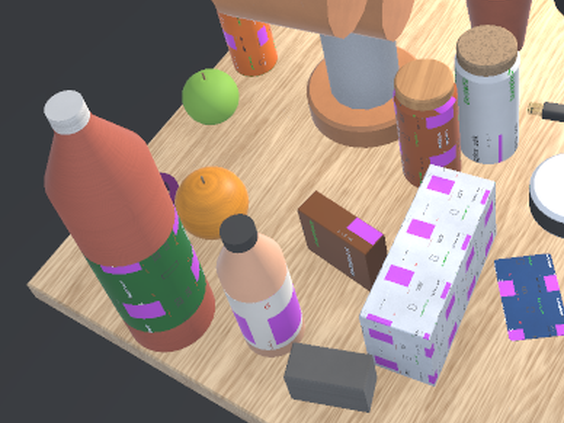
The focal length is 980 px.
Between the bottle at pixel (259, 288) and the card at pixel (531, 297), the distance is 26.4 centimeters.
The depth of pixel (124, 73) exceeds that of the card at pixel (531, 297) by 157.0 centimeters.
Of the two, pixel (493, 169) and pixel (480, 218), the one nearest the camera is pixel (480, 218).
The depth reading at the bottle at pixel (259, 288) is 82.8 centimeters.
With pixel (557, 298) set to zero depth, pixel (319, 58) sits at 22.6 centimeters.
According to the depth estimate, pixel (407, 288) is 83.9 centimeters from the camera.
